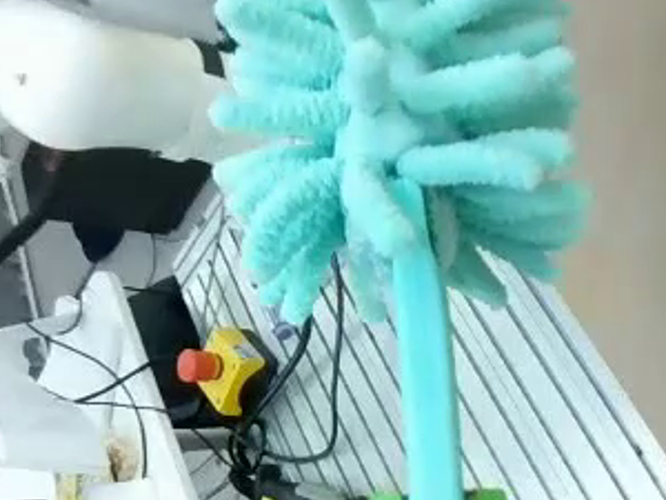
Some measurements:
Q: Which is closer: point [440, 194], point [607, 303]?
A: Point [440, 194].
Q: Depth estimate for point [662, 385], please. In cm, please.
A: ~42.3 cm.
Q: Tell me if point [287, 261] is beyond 30 cm from the camera.
A: Nope.
Q: Taking 130 cm as the threshold, is point [212, 465] beyond it from the camera?
A: Nope.
Q: what is distance of point [243, 314] to the camera
In cm, please.
A: ~94.9 cm.
